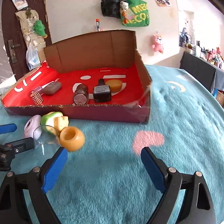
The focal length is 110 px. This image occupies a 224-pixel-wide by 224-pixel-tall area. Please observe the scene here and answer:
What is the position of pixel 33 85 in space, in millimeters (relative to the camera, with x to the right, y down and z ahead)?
(-261, -95, 277)

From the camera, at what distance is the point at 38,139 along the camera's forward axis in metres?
0.125

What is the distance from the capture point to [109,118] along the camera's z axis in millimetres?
159

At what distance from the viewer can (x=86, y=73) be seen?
338 mm

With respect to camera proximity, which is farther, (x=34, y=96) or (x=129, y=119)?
(x=34, y=96)

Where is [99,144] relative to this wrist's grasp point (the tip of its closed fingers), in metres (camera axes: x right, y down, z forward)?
(-0.008, -0.002, 0.013)

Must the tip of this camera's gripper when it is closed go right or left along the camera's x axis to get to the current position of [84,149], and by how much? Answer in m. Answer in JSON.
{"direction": "left", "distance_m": 0.027}

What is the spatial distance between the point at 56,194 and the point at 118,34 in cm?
40.3

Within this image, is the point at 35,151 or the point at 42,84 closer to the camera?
the point at 35,151

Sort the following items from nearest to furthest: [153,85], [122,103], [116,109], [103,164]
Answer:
1. [103,164]
2. [116,109]
3. [122,103]
4. [153,85]

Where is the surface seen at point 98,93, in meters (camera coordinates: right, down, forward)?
(-0.024, -0.035, 0.192)

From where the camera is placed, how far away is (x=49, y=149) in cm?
13.0

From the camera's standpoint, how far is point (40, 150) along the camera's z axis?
128mm

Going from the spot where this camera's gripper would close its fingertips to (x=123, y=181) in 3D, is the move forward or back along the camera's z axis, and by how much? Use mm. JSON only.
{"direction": "back", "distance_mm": 28}

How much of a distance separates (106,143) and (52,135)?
7.9 centimetres

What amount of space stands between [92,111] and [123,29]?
0.290m

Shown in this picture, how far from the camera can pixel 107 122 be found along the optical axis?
168 millimetres

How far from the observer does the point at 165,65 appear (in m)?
1.255

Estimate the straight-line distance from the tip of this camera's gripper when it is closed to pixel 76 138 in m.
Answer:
0.038

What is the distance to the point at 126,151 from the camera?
127 millimetres

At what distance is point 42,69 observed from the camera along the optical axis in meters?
0.332

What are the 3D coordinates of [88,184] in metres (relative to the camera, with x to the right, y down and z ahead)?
(-0.025, 0.081, 0.096)

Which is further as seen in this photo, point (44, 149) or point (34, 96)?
point (34, 96)

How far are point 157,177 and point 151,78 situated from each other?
0.104 metres

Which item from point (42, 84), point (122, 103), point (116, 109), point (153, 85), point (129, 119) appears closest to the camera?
point (116, 109)

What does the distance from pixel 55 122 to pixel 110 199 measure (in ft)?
0.406

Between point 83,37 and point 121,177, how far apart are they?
39.3 cm
